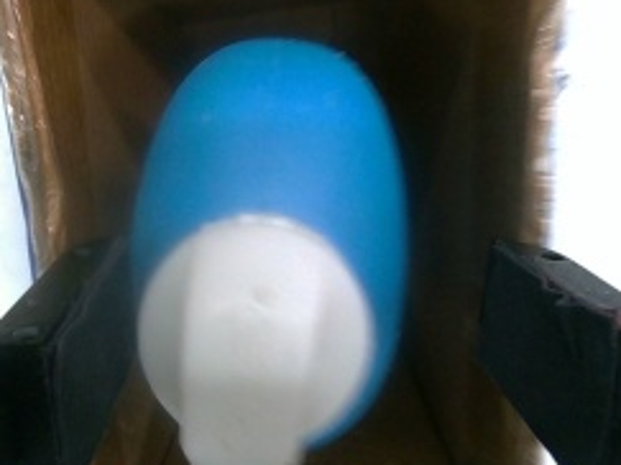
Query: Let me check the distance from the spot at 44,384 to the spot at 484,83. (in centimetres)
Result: They're about 10.6 centimetres apart.
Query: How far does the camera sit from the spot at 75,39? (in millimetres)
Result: 120 millimetres from the camera.
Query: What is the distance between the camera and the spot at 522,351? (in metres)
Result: Its depth is about 0.088 metres.
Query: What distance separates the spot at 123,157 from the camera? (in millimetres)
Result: About 146 millimetres from the camera.
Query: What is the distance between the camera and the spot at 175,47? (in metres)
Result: Close to 0.219 metres.
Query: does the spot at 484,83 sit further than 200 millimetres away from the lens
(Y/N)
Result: N
